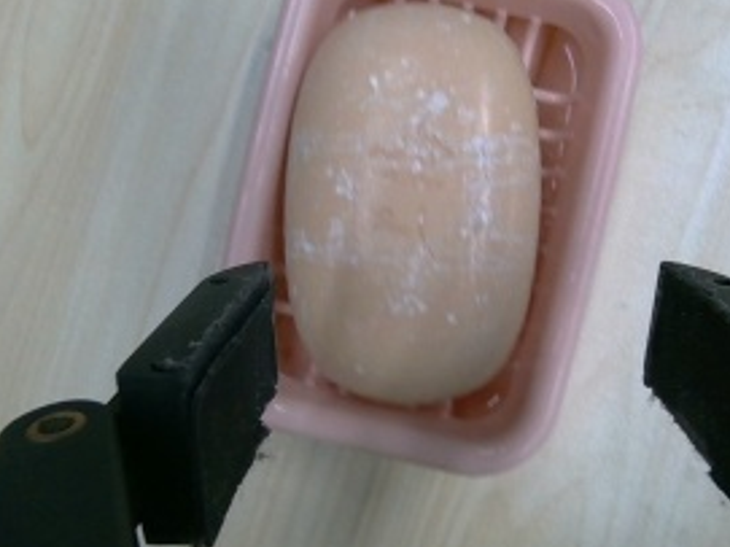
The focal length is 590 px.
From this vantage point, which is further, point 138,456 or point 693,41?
point 693,41

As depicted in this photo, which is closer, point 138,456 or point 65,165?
point 138,456

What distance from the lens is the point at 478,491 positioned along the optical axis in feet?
0.550

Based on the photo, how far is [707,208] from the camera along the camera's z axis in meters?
0.157

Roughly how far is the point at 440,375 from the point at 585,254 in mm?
43

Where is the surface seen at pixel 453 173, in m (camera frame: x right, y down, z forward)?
(0.019, -0.021, 0.121)

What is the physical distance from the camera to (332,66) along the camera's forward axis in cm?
12.8

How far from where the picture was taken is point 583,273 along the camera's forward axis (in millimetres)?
130

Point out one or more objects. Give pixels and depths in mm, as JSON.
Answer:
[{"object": "pink dish", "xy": [596, 184], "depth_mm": 129}, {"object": "soap", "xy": [416, 206], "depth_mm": 121}]

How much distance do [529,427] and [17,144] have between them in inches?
6.54

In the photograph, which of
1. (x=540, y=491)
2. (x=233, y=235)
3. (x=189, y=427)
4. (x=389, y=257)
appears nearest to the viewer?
(x=189, y=427)

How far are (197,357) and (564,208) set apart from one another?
95 millimetres

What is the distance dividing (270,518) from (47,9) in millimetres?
164

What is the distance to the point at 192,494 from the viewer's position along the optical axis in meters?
0.071

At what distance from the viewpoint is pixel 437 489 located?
169 mm

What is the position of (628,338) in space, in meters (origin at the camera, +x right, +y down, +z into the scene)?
(0.075, 0.018, 0.161)

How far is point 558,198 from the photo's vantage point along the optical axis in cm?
13.6

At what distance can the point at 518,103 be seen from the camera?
0.406 feet
